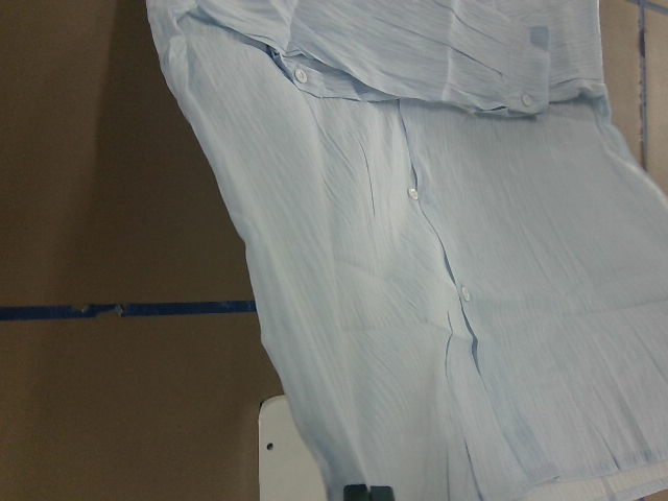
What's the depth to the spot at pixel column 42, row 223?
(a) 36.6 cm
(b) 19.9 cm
a
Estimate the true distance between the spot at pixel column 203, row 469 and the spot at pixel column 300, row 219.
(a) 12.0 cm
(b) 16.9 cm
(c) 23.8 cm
c
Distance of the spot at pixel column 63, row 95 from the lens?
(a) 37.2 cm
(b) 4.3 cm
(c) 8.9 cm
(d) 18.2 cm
a
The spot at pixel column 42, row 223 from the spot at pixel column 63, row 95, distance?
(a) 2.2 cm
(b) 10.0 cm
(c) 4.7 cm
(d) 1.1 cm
b
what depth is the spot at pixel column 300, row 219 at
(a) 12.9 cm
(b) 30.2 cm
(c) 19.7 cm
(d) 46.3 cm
b
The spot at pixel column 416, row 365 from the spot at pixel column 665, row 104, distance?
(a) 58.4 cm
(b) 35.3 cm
a
